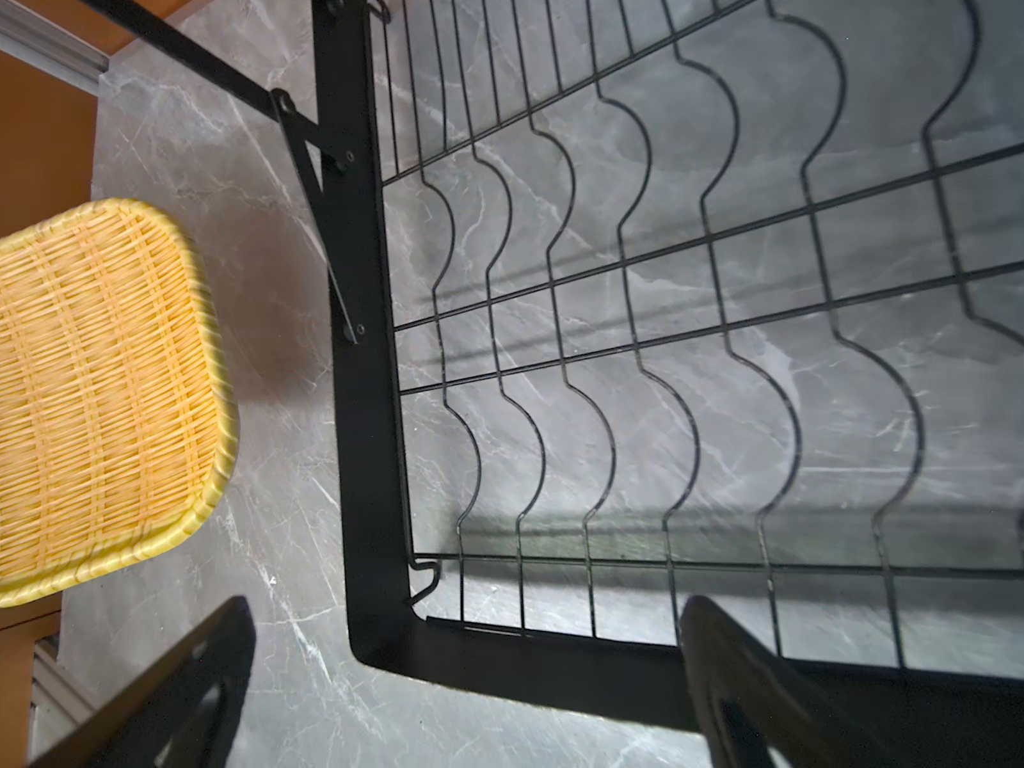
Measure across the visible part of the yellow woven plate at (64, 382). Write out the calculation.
Actual size ≈ 20.1 cm
Opposite edges: (6, 239), (109, 571)
Size in the image = √((109 - 6)² + (571 - 239)²) = 348 px
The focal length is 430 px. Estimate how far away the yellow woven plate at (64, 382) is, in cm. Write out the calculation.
Distance from the camera = focal length · actual size / size in the image = 430 · 20.1 / 348 = 24.8 cm
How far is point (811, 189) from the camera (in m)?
0.18
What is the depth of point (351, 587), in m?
0.21
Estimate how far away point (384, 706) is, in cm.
28.8
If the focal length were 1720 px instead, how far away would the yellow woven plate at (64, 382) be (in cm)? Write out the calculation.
Distance from the camera = focal length · actual size / size in the image = 1720 · 20.1 / 348 = 99.3 cm
